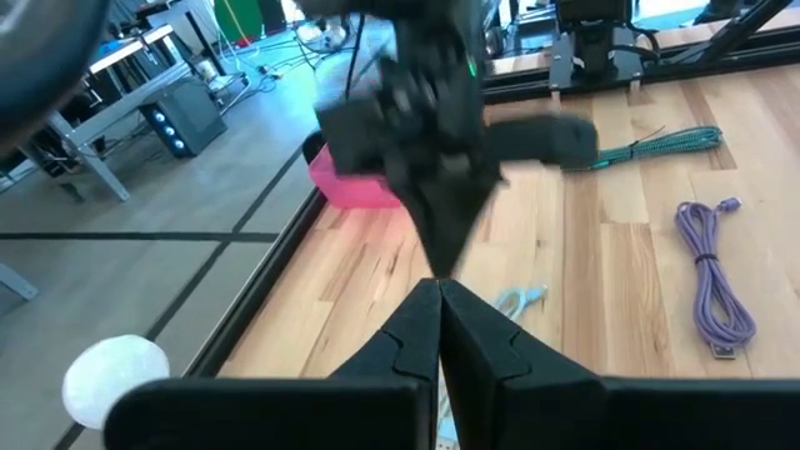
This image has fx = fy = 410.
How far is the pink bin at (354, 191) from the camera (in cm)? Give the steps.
Physical size ≈ 11.6 cm
Edges: (311, 164), (382, 207)
Size in pixels = sqrt((382 - 311)^2 + (207 - 164)^2) = 83 px
Distance = focal length * physical size / size in pixels = 410 * 11.6 / 83 = 57.3 cm
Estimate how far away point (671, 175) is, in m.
0.43
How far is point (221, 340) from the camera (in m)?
0.43
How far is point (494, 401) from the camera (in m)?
0.06
